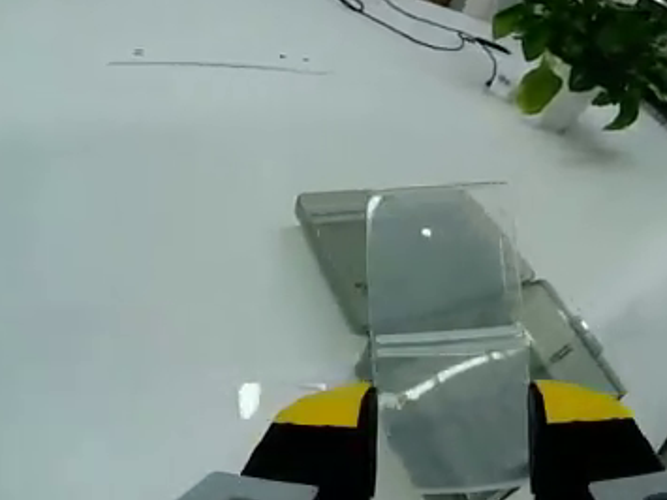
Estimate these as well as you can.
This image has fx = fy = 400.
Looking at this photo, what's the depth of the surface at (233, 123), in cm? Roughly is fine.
36 centimeters
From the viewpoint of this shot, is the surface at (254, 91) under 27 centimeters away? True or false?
false
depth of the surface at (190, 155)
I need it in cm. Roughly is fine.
32 centimeters
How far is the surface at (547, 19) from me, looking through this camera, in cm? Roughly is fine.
50 centimeters
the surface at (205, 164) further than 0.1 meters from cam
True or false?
true
